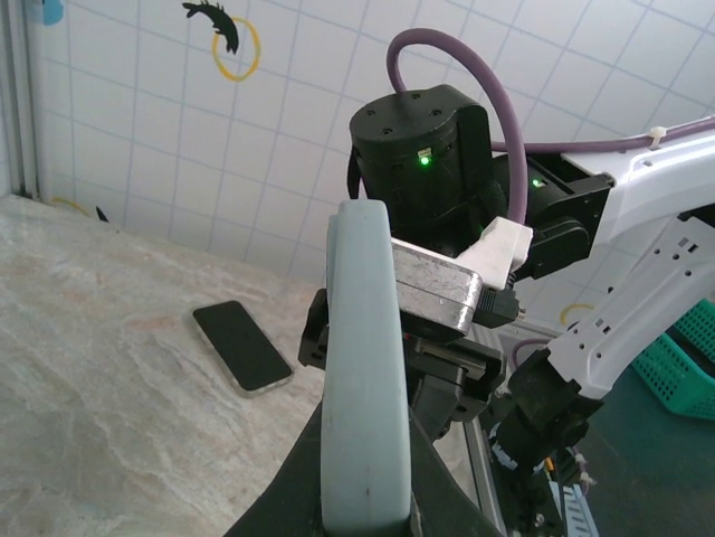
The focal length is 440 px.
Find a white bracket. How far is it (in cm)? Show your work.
Location: (505, 239)
Endpoints: (480, 235), (519, 267)
Size in the image = sqrt((519 - 480)**2 + (267 - 235)**2) = 50 px
True size ~ 2.0 cm
Distance = focal length * true size / size in the image = 440 * 2.0 / 50 = 17.6 cm
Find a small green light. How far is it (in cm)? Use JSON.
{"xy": [423, 160], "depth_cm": 21.9}
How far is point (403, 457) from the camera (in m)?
0.064
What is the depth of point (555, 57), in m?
0.604
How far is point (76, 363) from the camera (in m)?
0.461
